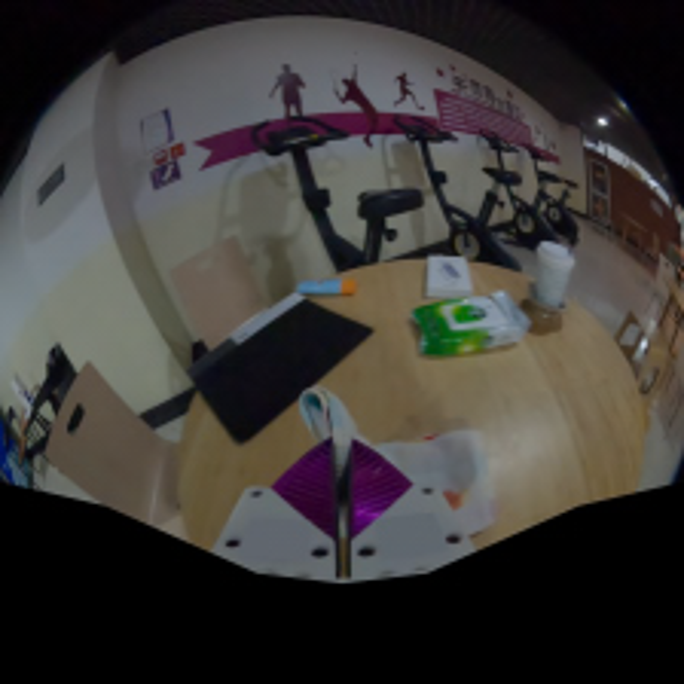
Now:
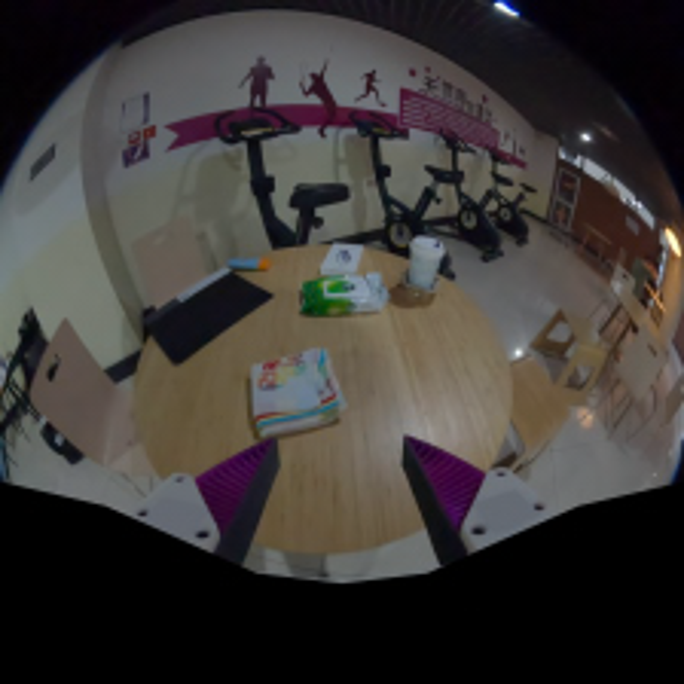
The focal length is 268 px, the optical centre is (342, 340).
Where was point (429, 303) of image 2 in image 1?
[560, 326]
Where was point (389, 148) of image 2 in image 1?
[438, 152]
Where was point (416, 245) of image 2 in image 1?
[549, 254]
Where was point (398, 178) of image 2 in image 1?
[452, 184]
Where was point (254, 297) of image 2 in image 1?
[348, 333]
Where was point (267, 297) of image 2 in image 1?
[365, 333]
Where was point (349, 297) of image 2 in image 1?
[484, 328]
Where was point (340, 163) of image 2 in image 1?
[391, 172]
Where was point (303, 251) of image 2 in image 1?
[393, 269]
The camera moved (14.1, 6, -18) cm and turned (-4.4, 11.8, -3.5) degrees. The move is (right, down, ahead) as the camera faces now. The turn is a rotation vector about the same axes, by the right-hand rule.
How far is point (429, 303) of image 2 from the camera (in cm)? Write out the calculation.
Match in image 1: (560, 326)
Lens distortion: too large to triangulate
Depth ≈ 70.0 cm
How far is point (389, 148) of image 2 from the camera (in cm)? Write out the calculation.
Match in image 1: (438, 152)
Lens distortion: too large to triangulate
Depth ≈ 222.2 cm
